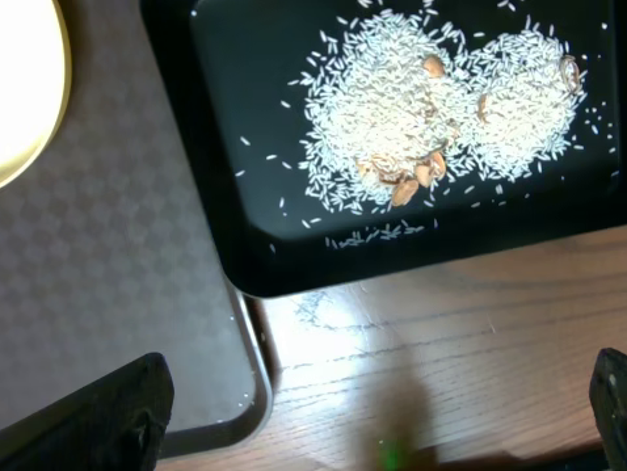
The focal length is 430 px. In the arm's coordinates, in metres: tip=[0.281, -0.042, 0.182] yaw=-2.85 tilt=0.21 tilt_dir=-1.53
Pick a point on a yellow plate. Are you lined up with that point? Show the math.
Yellow plate: pixel (13, 46)
Going straight down, the gripper lands at: (359, 219)
Gap right in the image ≈ -0.199 m
Gap up in the image ≈ 0.103 m
Image right, in the arm's axes = (cos(yaw), sin(yaw)) = (cos(-2.85), sin(-2.85)) = (-0.958, -0.287)
Image up, in the arm's axes = (-sin(yaw), cos(yaw)) = (0.287, -0.958)
Move = gap right × image right + gap up × image up = -0.199 × (-0.958, -0.287) + 0.103 × (0.287, -0.958) = (0.220, -0.042) m
Goal = tip + move = (0.281, -0.042) + (0.220, -0.042) = (0.501, -0.084) m
Distance to move = √(0.220² + (-0.042)²) = 0.224 m
Lined up (within 0.02 m)? 0.224 ≥ 0.02, so no
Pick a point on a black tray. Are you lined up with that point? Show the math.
Black tray: pixel (232, 43)
Going straight down, the gripper lands at: (359, 219)
Gap right in the image ≈ -0.074 m
Gap up in the image ≈ 0.107 m
Image right, in the arm's axes = (cos(yaw), sin(yaw)) = (cos(-2.85), sin(-2.85)) = (-0.958, -0.287)
Image up, in the arm's axes = (-sin(yaw), cos(yaw)) = (0.287, -0.958)
Move = gap right × image right + gap up × image up = -0.074 × (-0.958, -0.287) + 0.107 × (0.287, -0.958) = (0.102, -0.081) m
Goal = tip + move = (0.281, -0.042) + (0.102, -0.081) = (0.383, -0.123) m
Distance to move = √(0.102² + (-0.081)²) = 0.130 m
Lined up (within 0.02 m)? 0.130 ≥ 0.02, so no
